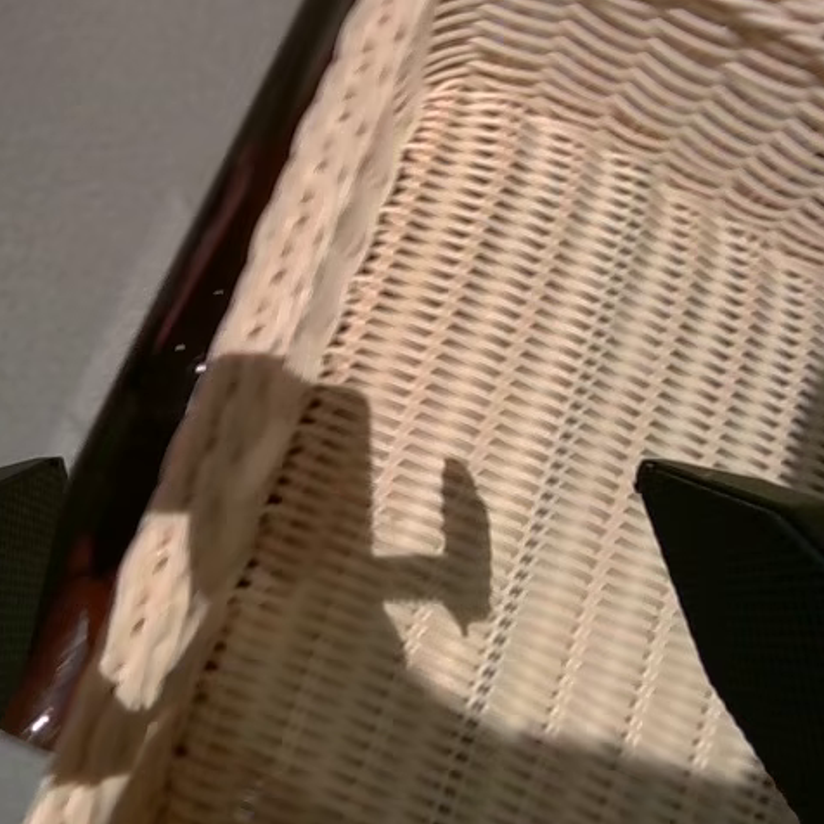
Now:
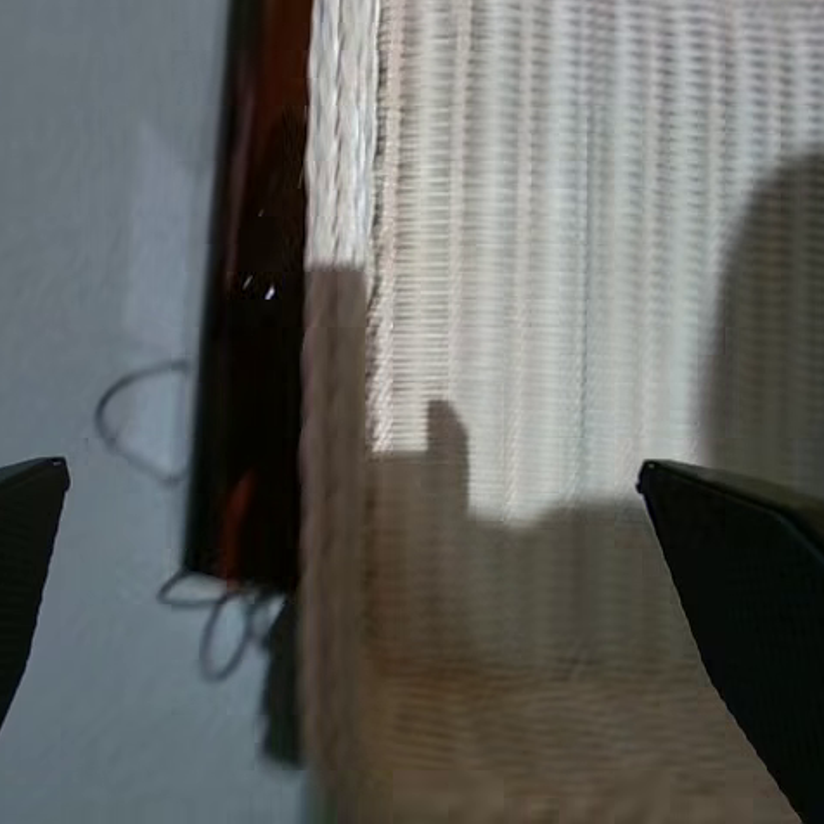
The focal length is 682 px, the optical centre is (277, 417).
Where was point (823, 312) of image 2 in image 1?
hidden
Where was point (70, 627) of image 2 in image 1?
out of view
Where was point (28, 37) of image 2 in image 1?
[103, 73]
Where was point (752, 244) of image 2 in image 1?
hidden
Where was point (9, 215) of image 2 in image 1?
[14, 225]
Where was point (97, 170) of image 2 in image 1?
[118, 215]
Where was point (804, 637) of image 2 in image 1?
on the gripper
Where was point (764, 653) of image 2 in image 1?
on the gripper
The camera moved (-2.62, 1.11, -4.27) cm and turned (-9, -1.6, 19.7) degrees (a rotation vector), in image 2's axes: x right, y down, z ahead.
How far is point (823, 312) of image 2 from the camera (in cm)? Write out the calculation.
Match in image 1: hidden, so can't triangulate
Depth ≈ 25.5 cm
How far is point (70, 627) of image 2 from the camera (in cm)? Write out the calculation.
Match in image 1: out of view, so can't triangulate
Depth ≈ 57.5 cm
